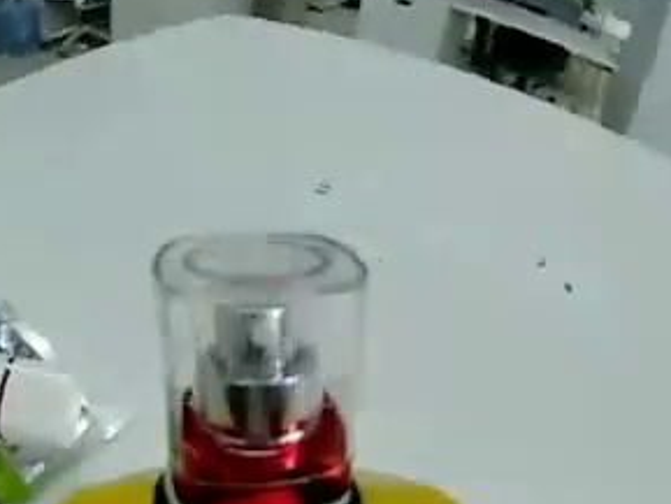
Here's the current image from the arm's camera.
Prompt: whats closer to the camera the point at x=558, y=163 or the point at x=465, y=265
Response: the point at x=465, y=265

Prompt: What's the distance to the point at x=126, y=31 from the camera position?
Response: ~251.8 centimeters

Prompt: Which has more distance from the camera: the point at x=198, y=196 or the point at x=100, y=312?
Response: the point at x=198, y=196

Prompt: What's the depth to the point at x=149, y=312?
Response: ~27.6 centimeters

Prompt: For this image, determine the depth of the point at x=465, y=126.
Response: ~61.9 centimeters

